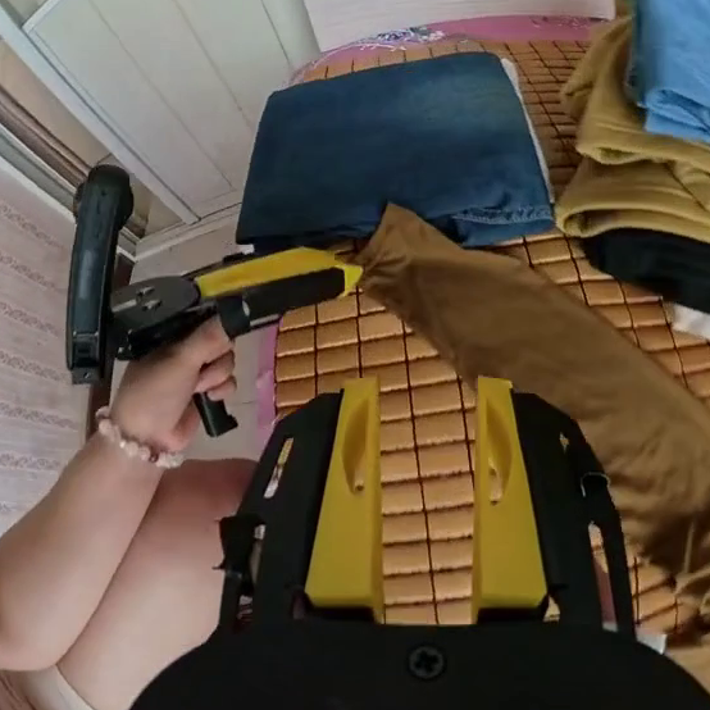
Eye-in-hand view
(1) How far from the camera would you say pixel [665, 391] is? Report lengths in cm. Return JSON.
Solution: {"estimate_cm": 22}
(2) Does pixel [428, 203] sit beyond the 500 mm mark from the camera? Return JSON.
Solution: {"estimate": false}
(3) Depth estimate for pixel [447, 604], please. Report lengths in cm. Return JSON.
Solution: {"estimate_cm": 22}
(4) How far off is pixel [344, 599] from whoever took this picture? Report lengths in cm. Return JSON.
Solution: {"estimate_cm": 6}
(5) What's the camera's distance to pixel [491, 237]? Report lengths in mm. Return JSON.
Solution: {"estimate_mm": 273}
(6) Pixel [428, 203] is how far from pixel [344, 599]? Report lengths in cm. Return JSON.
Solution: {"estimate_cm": 28}
